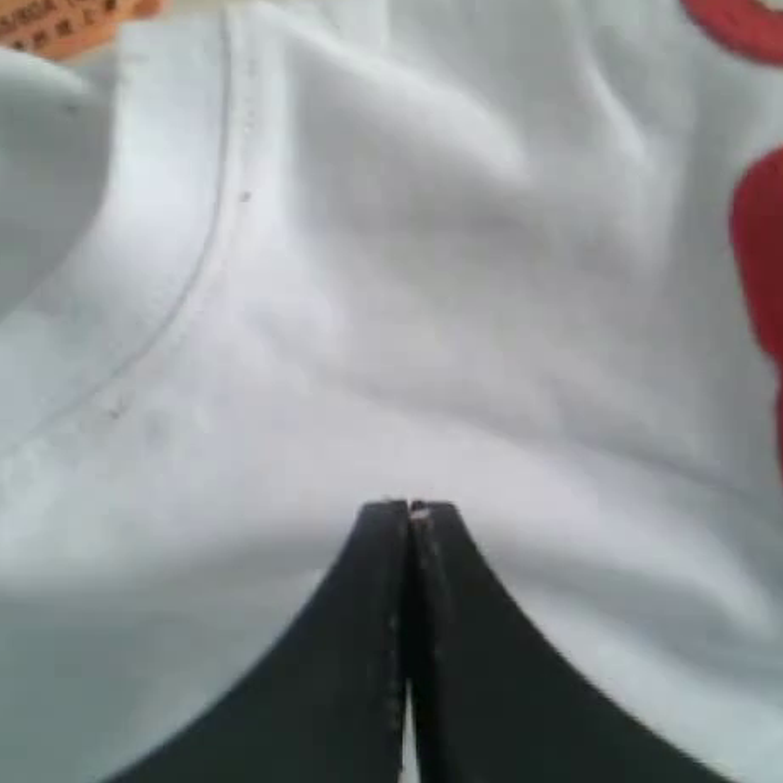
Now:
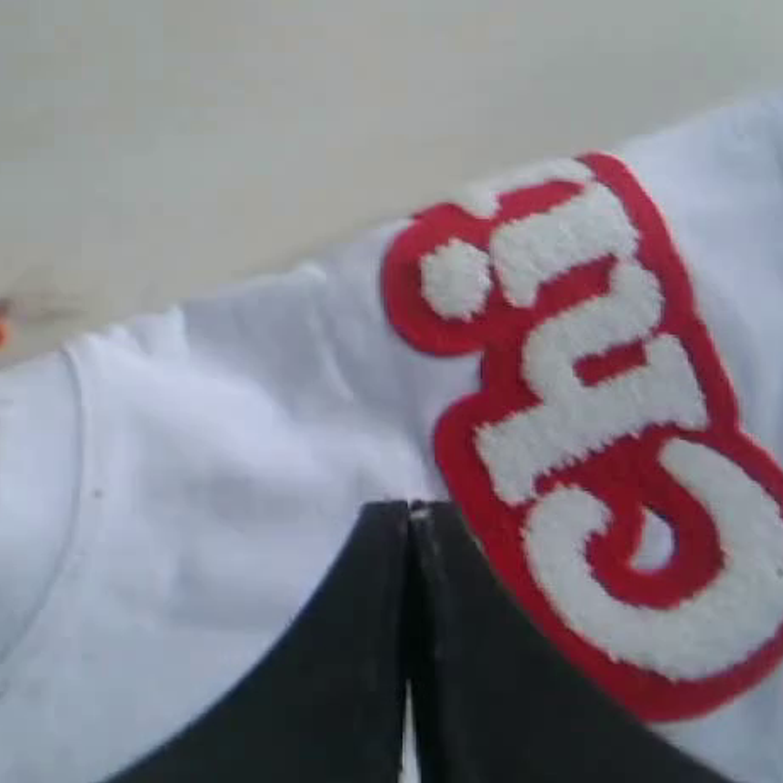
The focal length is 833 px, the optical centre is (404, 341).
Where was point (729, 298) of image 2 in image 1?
out of view
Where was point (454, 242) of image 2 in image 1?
out of view
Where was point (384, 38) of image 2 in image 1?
out of view
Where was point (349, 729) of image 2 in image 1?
on the gripper
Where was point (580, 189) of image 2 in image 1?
out of view
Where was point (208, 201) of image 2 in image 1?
out of view
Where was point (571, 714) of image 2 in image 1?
on the gripper
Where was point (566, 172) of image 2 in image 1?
out of view
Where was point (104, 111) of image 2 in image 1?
out of view
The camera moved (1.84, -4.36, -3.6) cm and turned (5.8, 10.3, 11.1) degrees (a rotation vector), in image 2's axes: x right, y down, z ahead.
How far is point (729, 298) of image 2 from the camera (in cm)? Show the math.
In image 1: out of view, so can't triangulate
Depth by eye ≈ 23.8 cm
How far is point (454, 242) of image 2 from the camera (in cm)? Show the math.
In image 1: out of view, so can't triangulate
Depth by eye ≈ 21.0 cm
